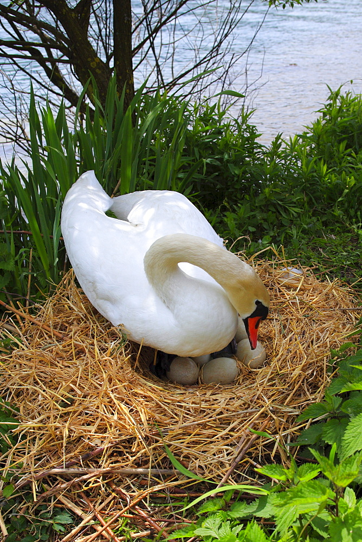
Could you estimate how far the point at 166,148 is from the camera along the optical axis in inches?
141

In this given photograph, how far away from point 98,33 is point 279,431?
4965mm

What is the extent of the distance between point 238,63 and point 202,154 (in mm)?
4426

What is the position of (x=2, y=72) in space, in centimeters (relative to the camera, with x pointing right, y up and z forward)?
(-174, 194, 479)

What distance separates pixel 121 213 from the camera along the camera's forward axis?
289 centimetres

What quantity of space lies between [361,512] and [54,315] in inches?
71.8

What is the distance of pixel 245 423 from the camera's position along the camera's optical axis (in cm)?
205

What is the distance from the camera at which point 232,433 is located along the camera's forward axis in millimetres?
2025

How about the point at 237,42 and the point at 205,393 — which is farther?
the point at 237,42

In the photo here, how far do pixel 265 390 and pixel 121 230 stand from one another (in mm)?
1077

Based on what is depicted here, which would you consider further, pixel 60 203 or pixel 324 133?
pixel 324 133

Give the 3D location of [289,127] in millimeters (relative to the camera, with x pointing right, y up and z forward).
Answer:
(1355, 1796, 6145)

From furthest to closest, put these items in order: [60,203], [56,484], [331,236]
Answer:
1. [331,236]
2. [60,203]
3. [56,484]

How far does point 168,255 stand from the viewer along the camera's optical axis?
220 centimetres

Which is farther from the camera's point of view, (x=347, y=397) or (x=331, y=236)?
(x=331, y=236)

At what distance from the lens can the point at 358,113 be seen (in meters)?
4.40

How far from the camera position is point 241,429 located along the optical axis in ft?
6.70

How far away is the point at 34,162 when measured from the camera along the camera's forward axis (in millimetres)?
2914

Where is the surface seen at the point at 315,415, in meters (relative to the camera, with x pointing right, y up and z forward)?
(0.51, -0.55, 1.87)

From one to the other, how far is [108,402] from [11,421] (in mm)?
417

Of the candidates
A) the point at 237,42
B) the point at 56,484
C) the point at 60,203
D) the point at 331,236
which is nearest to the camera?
the point at 56,484

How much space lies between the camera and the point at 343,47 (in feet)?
30.4

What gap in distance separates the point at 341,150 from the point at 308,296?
1.86 meters
